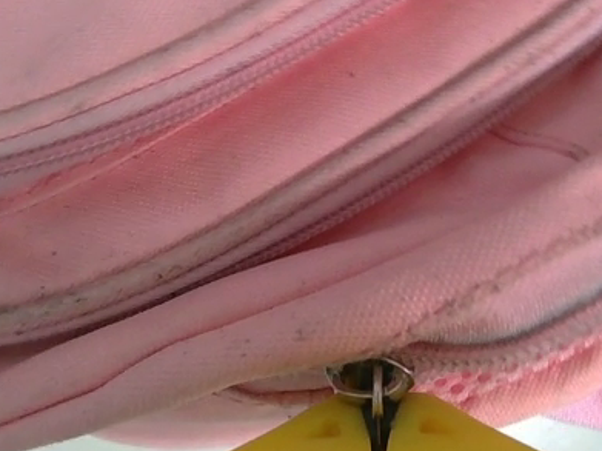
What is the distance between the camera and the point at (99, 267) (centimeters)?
Approx. 13.6 centimeters

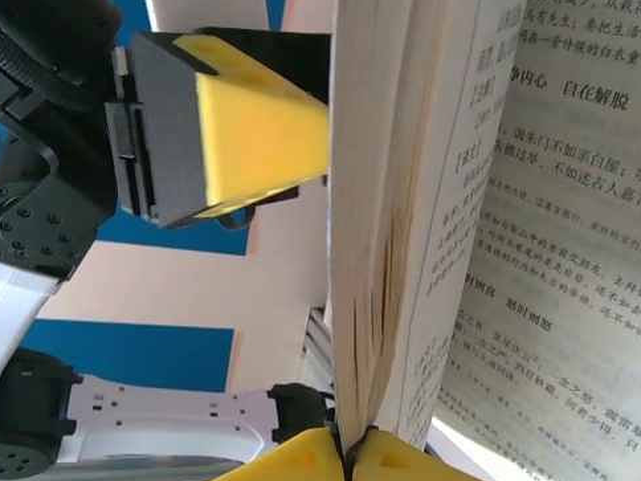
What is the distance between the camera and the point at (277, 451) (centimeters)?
Approx. 8.1 centimeters

